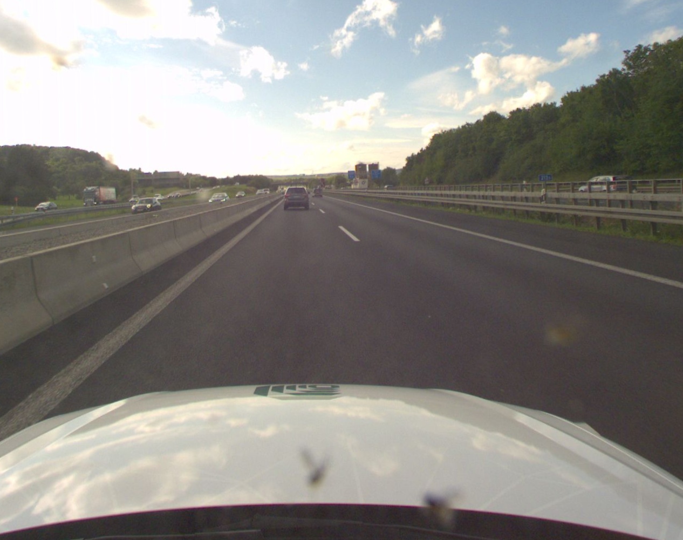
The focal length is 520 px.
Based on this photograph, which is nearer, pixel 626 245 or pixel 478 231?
pixel 626 245

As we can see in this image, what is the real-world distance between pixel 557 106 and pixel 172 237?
78.1 meters

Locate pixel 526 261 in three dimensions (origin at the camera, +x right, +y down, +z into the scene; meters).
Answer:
(3.53, -0.21, 10.71)

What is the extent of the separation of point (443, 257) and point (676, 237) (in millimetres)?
7899

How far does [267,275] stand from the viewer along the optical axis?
928 centimetres

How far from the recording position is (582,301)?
23.6 feet

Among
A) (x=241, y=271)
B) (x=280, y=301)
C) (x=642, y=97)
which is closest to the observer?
(x=280, y=301)

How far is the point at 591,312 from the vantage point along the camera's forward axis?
21.8 ft

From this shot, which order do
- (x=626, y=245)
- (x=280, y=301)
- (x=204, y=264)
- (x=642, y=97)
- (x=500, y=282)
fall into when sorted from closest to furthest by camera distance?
(x=280, y=301) < (x=500, y=282) < (x=204, y=264) < (x=626, y=245) < (x=642, y=97)

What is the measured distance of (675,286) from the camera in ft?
26.7

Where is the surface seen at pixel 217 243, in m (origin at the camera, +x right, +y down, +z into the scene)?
(-3.69, -0.78, 15.01)

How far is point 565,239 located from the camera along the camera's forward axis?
14.9m

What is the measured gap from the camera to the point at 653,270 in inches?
380

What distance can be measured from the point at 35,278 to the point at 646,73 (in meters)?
57.0

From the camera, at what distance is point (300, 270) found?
32.7 feet

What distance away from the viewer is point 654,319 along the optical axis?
6311mm

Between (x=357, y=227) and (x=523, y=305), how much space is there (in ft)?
43.3

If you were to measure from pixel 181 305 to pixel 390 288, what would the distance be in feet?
10.1

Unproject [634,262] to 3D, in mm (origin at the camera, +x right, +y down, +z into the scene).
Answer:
(5430, -209, 10570)

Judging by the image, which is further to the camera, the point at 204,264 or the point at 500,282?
the point at 204,264

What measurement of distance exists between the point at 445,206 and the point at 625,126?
23.7 m

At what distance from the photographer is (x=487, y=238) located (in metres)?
15.2

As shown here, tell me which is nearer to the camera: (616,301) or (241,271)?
(616,301)
